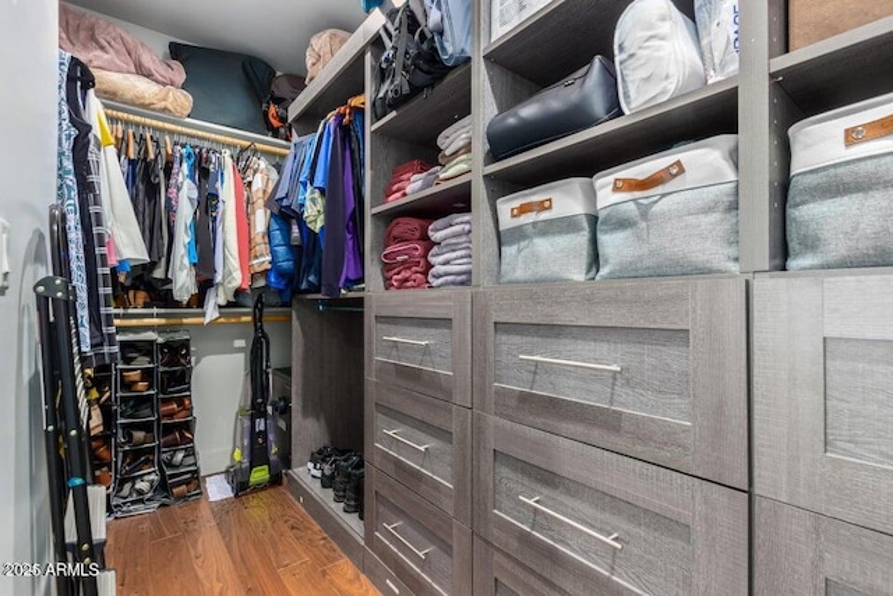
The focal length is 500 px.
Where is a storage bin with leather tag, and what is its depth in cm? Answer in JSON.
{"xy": [671, 212], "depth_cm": 108.3}
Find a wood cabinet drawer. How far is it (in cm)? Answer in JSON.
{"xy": [623, 369], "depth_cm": 114.4}
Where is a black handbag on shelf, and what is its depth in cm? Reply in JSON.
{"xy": [557, 110], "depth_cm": 130.3}
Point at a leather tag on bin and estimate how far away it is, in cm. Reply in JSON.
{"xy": [649, 179], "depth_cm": 111.4}
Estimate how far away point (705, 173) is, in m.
1.031
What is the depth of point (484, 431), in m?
1.482
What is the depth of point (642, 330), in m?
1.111
